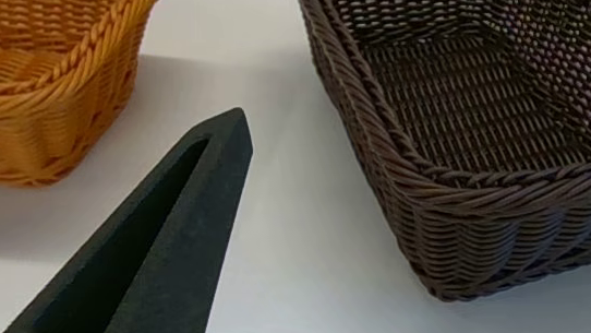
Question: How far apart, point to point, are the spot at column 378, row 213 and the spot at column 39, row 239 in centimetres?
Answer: About 17.3cm

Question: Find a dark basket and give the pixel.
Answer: column 506, row 86

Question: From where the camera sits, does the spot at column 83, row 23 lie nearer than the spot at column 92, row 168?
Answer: No

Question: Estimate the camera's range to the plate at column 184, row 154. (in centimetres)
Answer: This image doesn't seem to have a plate in it.

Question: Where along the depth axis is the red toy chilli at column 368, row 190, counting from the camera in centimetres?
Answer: I can't tell, because I don't see any red toy chilli.

